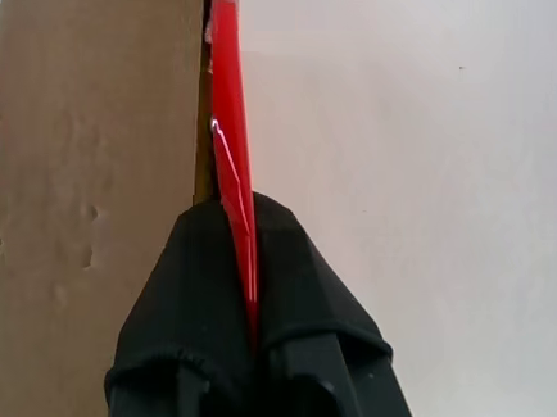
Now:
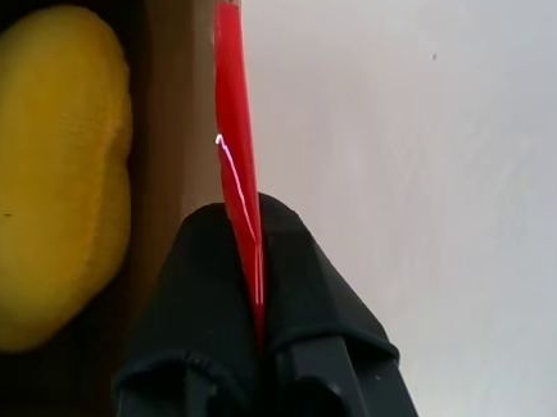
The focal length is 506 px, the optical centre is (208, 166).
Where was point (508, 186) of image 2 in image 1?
[536, 172]
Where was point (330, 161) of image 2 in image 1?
[372, 154]
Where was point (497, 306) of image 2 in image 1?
[532, 281]
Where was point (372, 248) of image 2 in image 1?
[414, 232]
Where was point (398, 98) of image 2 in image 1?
[431, 96]
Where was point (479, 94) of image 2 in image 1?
[504, 90]
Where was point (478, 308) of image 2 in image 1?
[514, 284]
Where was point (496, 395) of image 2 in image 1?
[535, 364]
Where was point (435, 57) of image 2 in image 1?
[462, 58]
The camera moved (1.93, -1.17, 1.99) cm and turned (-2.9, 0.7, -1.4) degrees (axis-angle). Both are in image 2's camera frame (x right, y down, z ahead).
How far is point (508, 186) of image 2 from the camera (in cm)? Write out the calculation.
Same point in image 1: (536, 172)
Lens distortion: small
Corrected for the turn = (536, 172) rotated by (2.9, -0.7, 1.4) degrees = (527, 154)
Parallax in y = 154 - 186 = -32 px
Pixels from centre = 154 - 166 = -12 px
Depth = (focal length · move down - pixels from centre · move ahead) / parallax = (506 · (-1.17) - (-12) · 1.99) / (-32) = (-592.02 - (-23.88)) / (-32) = -568.14 / (-32) = 17.8 cm
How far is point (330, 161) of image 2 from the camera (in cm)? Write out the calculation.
Same point in image 1: (372, 154)
Lens distortion: small
Corrected for the turn = (372, 154) rotated by (2.9, -0.7, 1.4) degrees = (366, 132)
Parallax in x = 366 - 330 = 36 px
Pixels from centre = 366 - 208 = 158 px
Depth = (focal length · move right - pixels from centre · move ahead) / parallax = (506 · 1.93 - 158 · 1.99) / 36 = (976.58 - 314.42) / 36 = 662.16 / 36 = 18.4 cm
